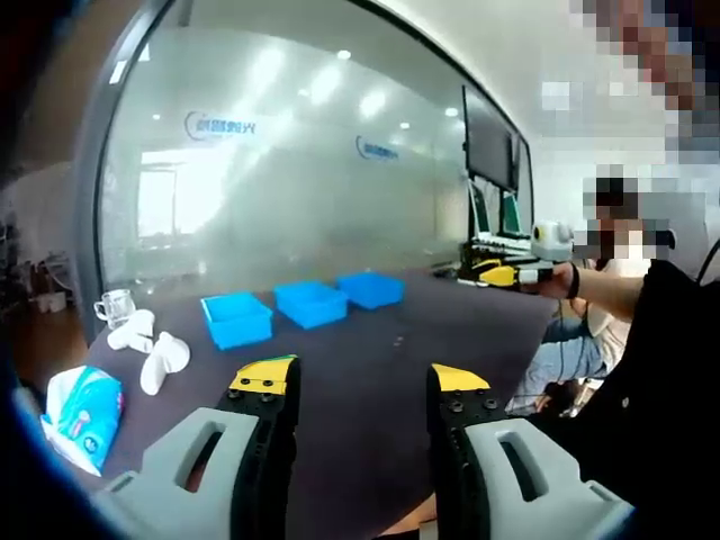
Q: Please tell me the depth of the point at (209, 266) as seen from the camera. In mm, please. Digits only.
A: 594
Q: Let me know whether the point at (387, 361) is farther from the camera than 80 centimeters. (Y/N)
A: N
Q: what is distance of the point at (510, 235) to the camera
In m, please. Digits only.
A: 1.243
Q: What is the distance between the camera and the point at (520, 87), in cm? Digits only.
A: 144.0
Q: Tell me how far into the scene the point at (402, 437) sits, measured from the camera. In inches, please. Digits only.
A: 7.5
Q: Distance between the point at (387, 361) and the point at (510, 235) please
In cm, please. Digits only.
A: 125.9
